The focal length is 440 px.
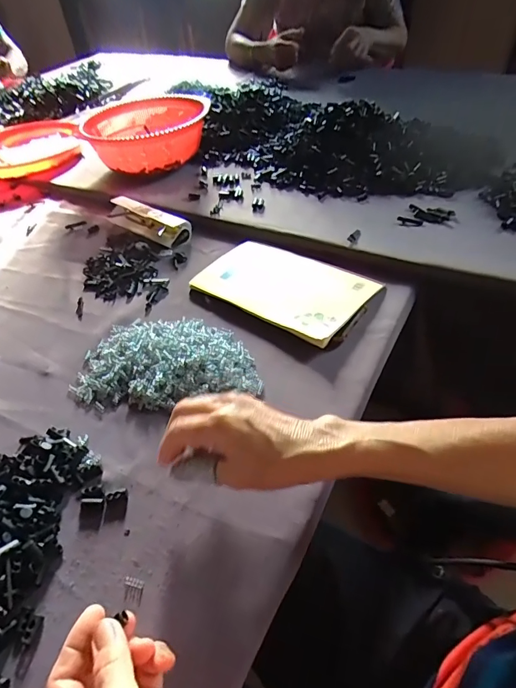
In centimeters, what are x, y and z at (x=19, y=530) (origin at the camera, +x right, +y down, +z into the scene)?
(-18.6, 14.6, 34.0)

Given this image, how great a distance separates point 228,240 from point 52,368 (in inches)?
12.48

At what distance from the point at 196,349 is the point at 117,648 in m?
0.278

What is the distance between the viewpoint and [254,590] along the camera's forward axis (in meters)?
0.322

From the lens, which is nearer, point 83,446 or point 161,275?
point 83,446

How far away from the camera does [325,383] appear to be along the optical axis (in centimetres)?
45.8

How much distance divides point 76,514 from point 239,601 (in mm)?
154

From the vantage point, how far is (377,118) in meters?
0.763

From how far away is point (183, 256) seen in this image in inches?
25.21

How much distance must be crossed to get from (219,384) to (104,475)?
0.134 metres

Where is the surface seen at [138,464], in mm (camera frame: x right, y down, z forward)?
(-109, 109, 398)

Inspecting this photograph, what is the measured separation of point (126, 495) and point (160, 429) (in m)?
0.071

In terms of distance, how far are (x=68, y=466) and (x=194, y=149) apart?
2.079 ft

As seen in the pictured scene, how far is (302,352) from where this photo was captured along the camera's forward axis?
1.606ft

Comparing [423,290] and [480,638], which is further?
[423,290]

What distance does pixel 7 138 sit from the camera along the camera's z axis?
100.6 cm

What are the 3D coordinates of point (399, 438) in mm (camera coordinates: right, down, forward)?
(104, 69, 325)

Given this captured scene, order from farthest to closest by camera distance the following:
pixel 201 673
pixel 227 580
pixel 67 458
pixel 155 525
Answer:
pixel 67 458
pixel 155 525
pixel 227 580
pixel 201 673

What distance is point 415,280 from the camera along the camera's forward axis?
0.580 m

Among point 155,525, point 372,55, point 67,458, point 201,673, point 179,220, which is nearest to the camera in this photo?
point 201,673

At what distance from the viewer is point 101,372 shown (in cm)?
47.2

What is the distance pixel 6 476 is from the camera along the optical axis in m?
0.371

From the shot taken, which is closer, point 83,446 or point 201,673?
point 201,673
